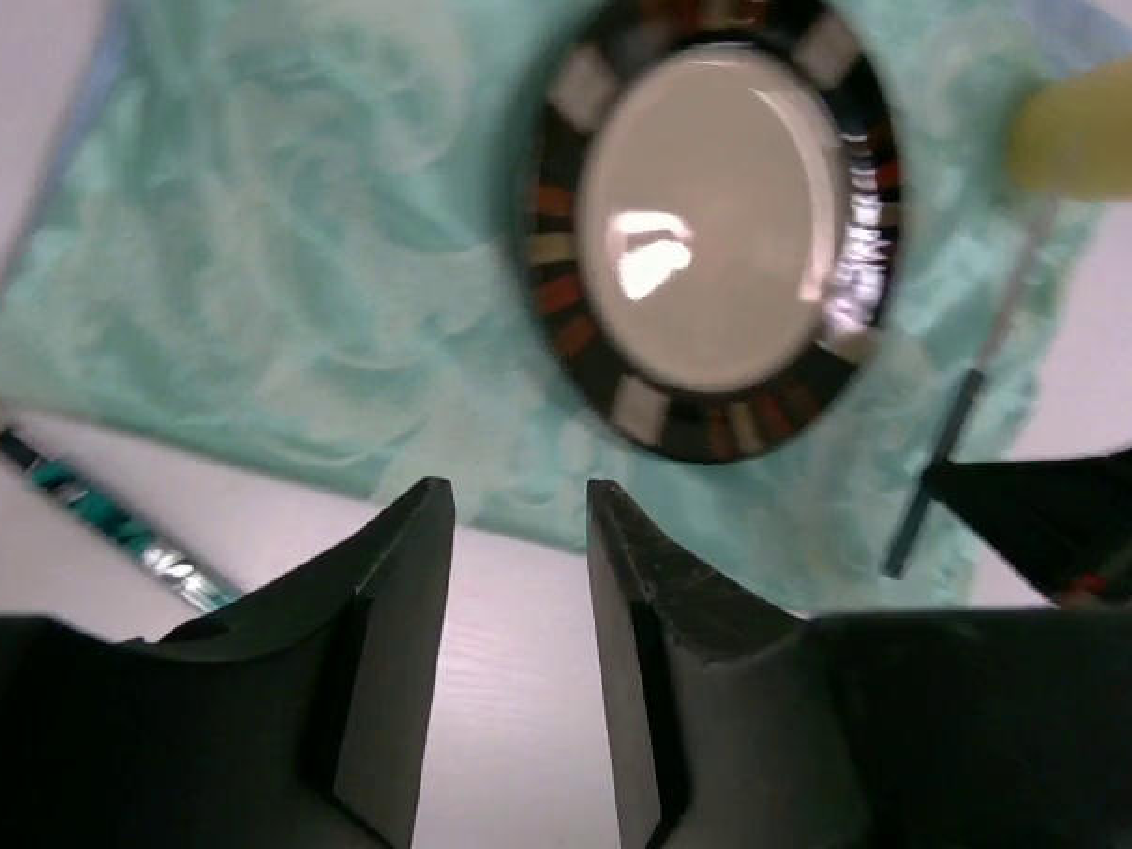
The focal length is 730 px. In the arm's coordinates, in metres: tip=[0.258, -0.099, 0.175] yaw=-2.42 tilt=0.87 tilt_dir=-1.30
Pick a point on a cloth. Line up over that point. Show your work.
Cloth: pixel (267, 275)
Going straight down, the gripper lands at: (346, 407)
Offset right in the picture: about -0.027 m
Offset up in the picture: about 0.051 m
Picture right, in the arm's axes = (cos(yaw), sin(yaw)) = (cos(-2.42), sin(-2.42)) = (-0.751, -0.661)
Picture up, in the arm's axes = (-sin(yaw), cos(yaw)) = (0.661, -0.751)
Move = offset right * picture right + offset up * picture up = -0.027 * (-0.751, -0.661) + 0.051 * (0.661, -0.751) = (0.054, -0.020) m
Goal = tip + move = (0.258, -0.099) + (0.054, -0.020) = (0.312, -0.119) m
Length of the move = sqrt(0.054^2 + (-0.020)^2) = 0.058 m
Lined up already (within 0.02 m)? 0.058 >= 0.02, so no
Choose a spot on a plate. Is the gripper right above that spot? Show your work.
Plate: pixel (715, 204)
Going straight down, the gripper lands at: (346, 407)
Offset right in the picture: about 0.172 m
Offset up in the picture: about 0.086 m
Picture right, in the arm's axes = (cos(yaw), sin(yaw)) = (cos(-2.42), sin(-2.42)) = (-0.751, -0.661)
Picture up, in the arm's axes = (-sin(yaw), cos(yaw)) = (0.661, -0.751)
Move = offset right * picture right + offset up * picture up = 0.172 * (-0.751, -0.661) + 0.086 * (0.661, -0.751) = (-0.072, -0.178) m
Goal = tip + move = (0.258, -0.099) + (-0.072, -0.178) = (0.186, -0.277) m
Length of the move = sqrt((-0.072)^2 + (-0.178)^2) = 0.192 m
Lined up (within 0.02 m)? 0.192 >= 0.02, so no
